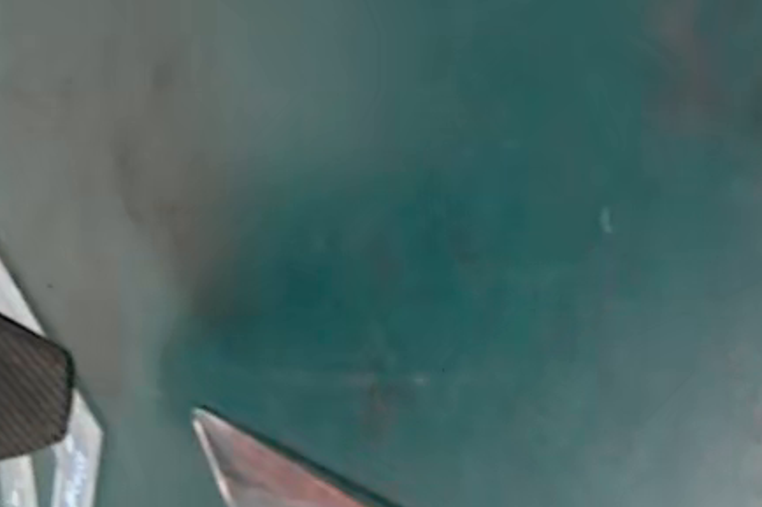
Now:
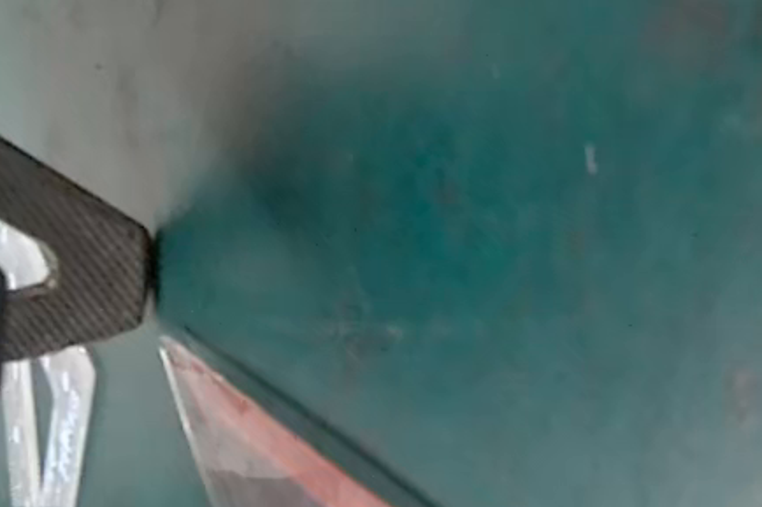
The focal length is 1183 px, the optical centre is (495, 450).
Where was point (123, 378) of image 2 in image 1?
[134, 438]
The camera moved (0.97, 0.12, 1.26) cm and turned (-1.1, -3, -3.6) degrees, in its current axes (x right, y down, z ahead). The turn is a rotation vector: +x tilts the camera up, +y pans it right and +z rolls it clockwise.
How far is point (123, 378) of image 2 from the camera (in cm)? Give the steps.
Match in image 1: (134, 438)
Lens distortion: small
With the camera's turn undone = (134, 438) rotated by (1.1, 3, 3.6) degrees = (203, 395)
Parallax in x = 203 − 123 = 80 px
Pixels from centre = 203 − 495 = -292 px
Depth = (focal length × move right − pixels from centre × move ahead) ÷ parallax = (1183 × 0.97 − (-292) × 1.26) ÷ 80 = (1147.51 − (-367.92)) ÷ 80 = 1515.43 ÷ 80 = 18.9 cm
